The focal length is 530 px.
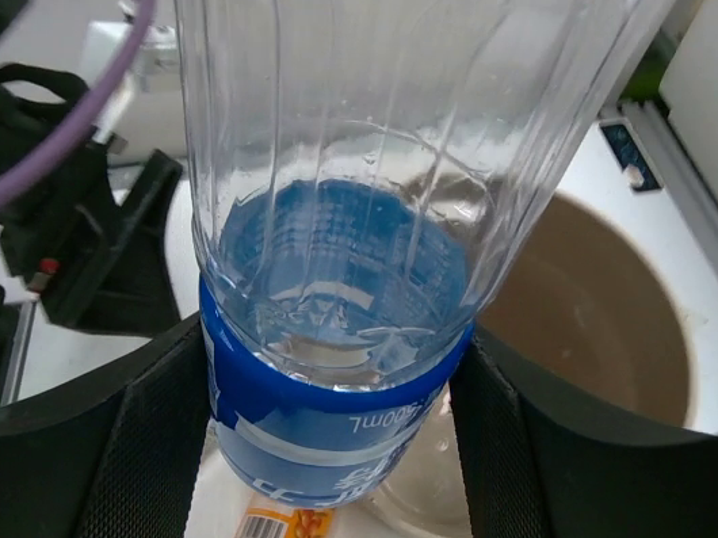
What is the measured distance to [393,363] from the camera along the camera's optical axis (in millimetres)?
104

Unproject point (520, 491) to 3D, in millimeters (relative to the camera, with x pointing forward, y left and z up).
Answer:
(81, -25, -34)

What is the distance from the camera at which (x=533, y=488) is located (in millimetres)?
75

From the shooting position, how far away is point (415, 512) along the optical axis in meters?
0.406

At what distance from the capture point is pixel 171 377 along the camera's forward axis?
0.108 meters

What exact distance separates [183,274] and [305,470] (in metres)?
0.478

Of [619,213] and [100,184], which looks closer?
[100,184]

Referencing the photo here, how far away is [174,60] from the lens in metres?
0.269

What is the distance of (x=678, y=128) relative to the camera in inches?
25.15

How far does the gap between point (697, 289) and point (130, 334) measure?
52.0cm

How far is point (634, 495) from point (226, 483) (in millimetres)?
455

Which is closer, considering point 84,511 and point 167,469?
point 84,511

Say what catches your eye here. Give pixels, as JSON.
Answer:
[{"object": "blue-labelled bottle", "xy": [328, 269]}]

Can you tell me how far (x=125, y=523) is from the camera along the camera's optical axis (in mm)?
88

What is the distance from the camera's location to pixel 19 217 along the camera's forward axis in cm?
25.5

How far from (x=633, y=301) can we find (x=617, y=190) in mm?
359

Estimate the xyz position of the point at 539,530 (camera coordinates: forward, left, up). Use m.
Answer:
(0.073, -0.025, -0.036)

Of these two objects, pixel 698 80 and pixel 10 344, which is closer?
pixel 10 344
